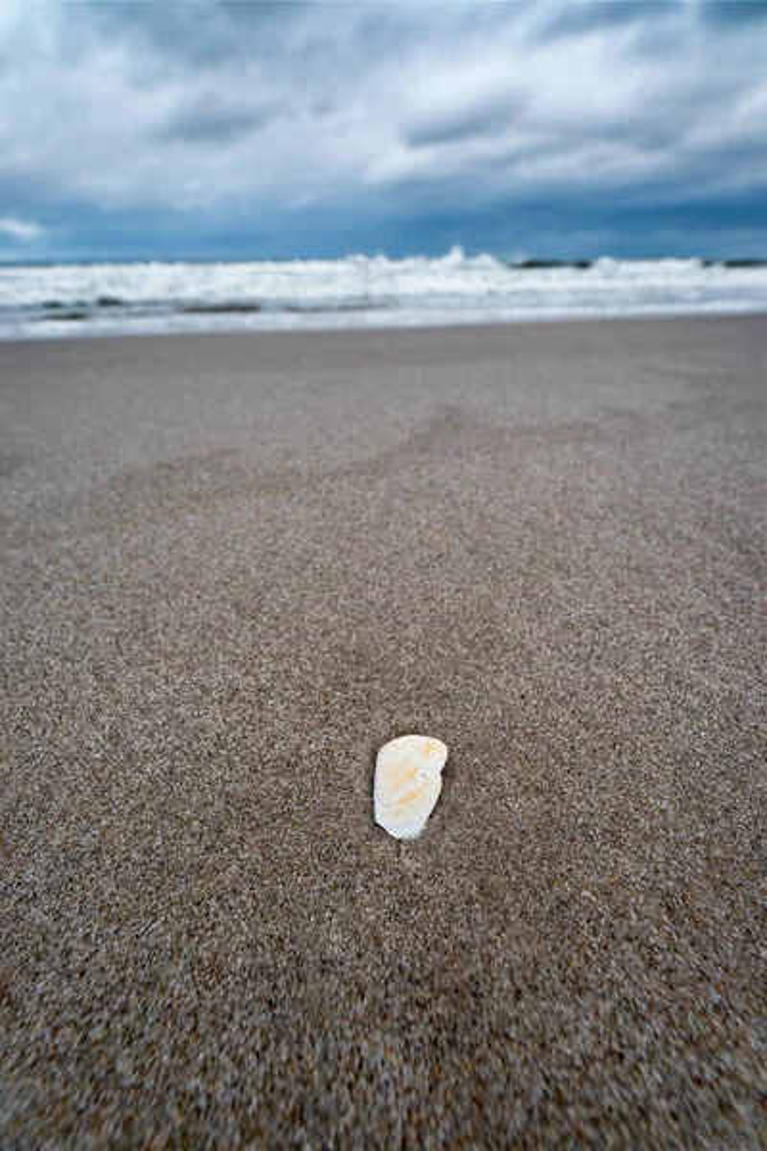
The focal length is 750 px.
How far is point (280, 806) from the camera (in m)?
0.34
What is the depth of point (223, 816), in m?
0.33
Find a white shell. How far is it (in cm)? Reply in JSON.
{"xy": [409, 783], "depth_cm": 34.3}
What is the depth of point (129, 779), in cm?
35.2
